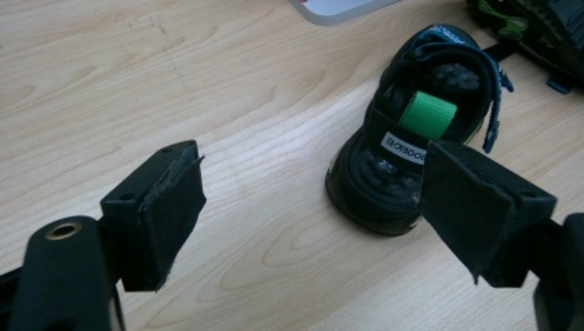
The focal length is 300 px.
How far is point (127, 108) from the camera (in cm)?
24.5
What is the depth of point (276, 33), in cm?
29.7
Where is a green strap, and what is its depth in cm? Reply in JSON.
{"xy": [429, 113], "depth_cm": 13.6}
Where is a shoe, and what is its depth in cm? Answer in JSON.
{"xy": [442, 80], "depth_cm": 18.3}
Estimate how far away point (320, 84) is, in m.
0.268
